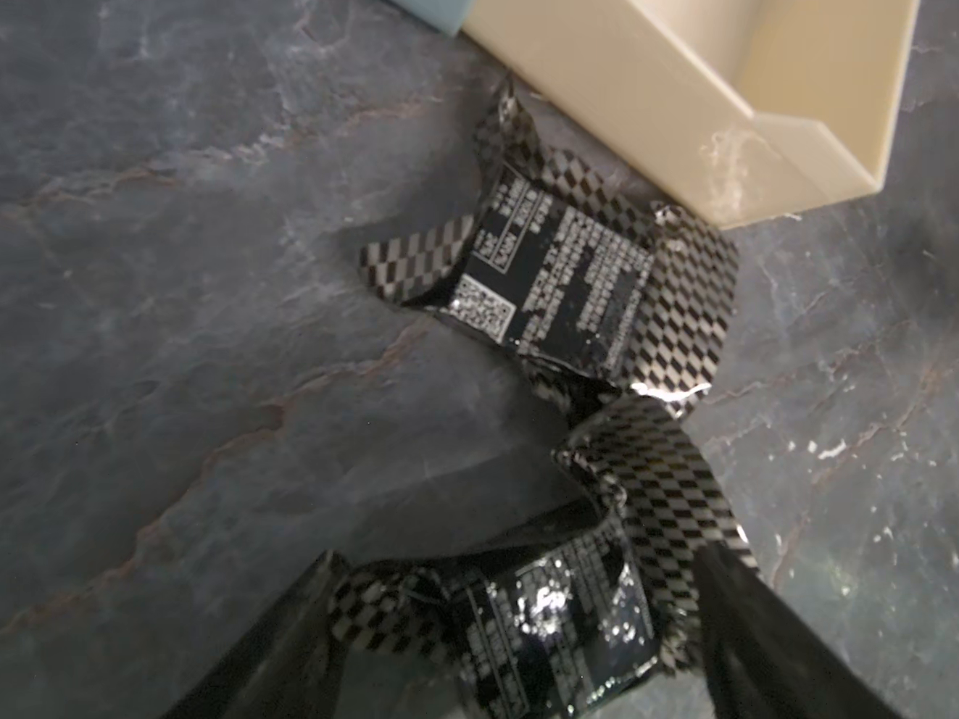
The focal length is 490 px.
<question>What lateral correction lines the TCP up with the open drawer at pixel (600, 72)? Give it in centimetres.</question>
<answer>right: 1.6 centimetres</answer>
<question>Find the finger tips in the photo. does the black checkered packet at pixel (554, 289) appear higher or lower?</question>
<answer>higher</answer>
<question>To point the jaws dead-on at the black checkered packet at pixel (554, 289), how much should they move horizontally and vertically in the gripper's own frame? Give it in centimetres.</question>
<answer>right: 0.7 centimetres; up: 4.2 centimetres</answer>
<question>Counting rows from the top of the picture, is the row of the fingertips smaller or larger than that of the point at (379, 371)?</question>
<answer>larger</answer>
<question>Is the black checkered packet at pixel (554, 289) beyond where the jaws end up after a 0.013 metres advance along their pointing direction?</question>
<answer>yes</answer>
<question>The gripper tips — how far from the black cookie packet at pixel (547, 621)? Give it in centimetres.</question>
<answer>approximately 0.9 centimetres</answer>
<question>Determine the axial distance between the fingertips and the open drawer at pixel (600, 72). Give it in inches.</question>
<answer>approximately 1.9 inches</answer>
